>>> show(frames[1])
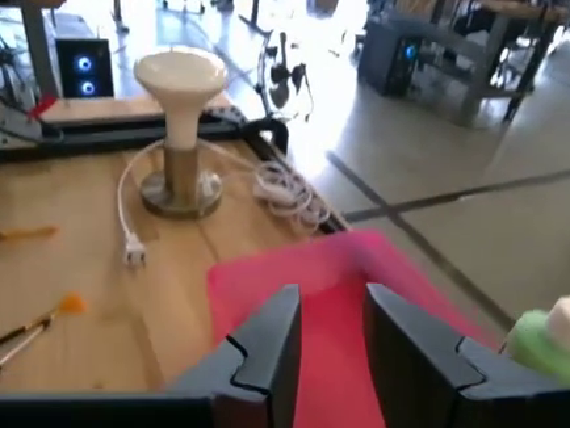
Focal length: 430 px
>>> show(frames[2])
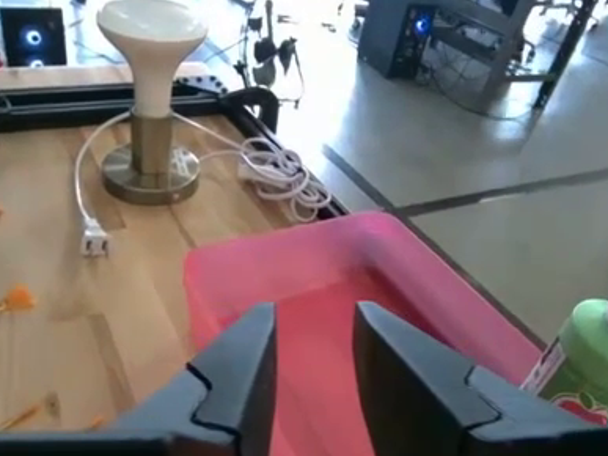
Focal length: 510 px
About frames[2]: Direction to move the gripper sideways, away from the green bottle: left.
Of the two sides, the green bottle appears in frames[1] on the right.
